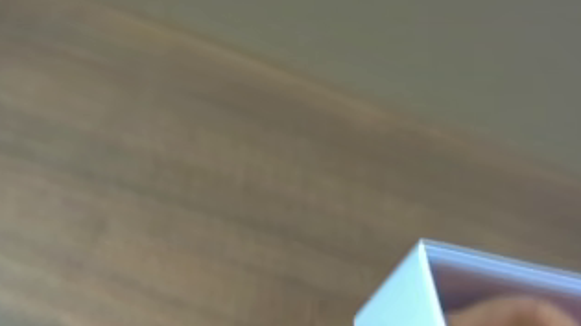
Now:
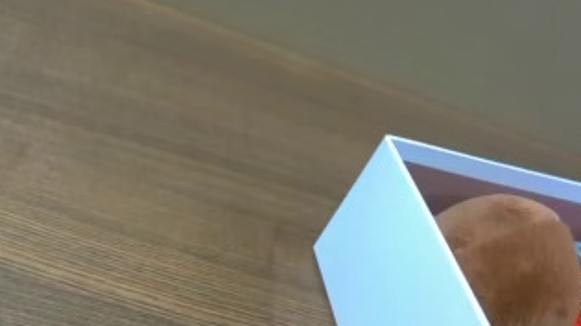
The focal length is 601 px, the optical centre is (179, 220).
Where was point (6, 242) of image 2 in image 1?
[87, 318]
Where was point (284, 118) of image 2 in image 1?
[342, 180]
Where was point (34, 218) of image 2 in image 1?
[110, 294]
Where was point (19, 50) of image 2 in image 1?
[103, 118]
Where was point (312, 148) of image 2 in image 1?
[365, 213]
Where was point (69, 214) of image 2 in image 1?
[139, 290]
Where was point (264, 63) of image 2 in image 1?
[329, 117]
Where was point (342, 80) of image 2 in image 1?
[405, 132]
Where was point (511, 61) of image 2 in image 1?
out of view
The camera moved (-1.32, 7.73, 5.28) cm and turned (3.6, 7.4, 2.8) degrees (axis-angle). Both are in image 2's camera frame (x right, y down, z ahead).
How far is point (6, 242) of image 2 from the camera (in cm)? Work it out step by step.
In image 1: (87, 318)
Lens distortion: small
With the camera's turn undone = (87, 318) rotated by (-3.6, -7.4, -2.8) degrees = (10, 367)
Shift in y = 367 - 242 = 125 px
Pixels from centre = 367 - 220 = 147 px
Depth = (focal length * move down - pixels from centre * move ahead) / shift = (601 * 7.73 - 147 * 5.28) / 125 = (4645.73 - 776.16) / 125 = 3869.57 / 125 = 31.0 cm
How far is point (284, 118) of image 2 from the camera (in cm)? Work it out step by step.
In image 1: (342, 180)
Lens distortion: small
With the camera's turn undone = (342, 180) rotated by (-3.6, -7.4, -2.8) degrees = (260, 213)
Shift in y = 213 - 118 = 95 px
Pixels from centre = 213 - 220 = -7 px
Depth = (focal length * move down - pixels from centre * move ahead) / shift = (601 * 7.73 - (-7) * 5.28) / 95 = (4645.73 - (-36.96)) / 95 = 4682.69 / 95 = 49.3 cm
